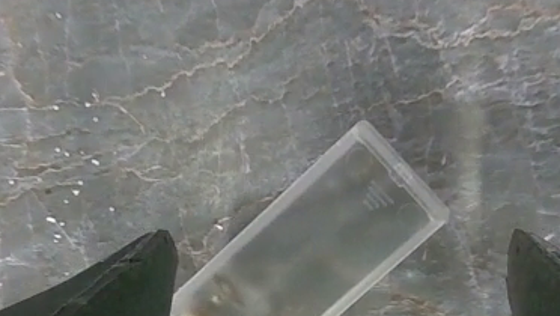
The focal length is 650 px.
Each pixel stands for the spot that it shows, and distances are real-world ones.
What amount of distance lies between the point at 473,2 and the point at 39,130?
0.409 ft

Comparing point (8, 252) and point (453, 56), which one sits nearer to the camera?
point (453, 56)

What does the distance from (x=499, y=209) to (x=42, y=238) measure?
0.129 metres

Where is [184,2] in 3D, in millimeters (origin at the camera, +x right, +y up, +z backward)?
(-25, 42, -180)

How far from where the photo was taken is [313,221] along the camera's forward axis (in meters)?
0.177

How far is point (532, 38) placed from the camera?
0.531 ft

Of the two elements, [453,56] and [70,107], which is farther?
[70,107]

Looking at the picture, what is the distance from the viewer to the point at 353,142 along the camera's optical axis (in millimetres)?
173

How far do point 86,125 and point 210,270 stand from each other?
5.3cm

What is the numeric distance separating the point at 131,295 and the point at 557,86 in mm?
115

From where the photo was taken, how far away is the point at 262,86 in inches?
6.98

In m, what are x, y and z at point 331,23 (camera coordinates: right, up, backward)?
(0.014, 0.036, -0.172)

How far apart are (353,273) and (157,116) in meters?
0.069

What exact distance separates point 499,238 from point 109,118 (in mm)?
112

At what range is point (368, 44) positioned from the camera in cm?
17.1

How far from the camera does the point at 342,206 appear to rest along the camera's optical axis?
17.5 cm

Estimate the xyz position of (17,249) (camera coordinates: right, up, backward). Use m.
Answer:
(-0.075, -0.026, -0.196)

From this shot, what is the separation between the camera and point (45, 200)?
0.193 m

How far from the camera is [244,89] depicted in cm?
17.8

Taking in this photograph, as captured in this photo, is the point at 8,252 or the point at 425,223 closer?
the point at 425,223

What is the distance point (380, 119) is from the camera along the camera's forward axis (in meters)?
0.171
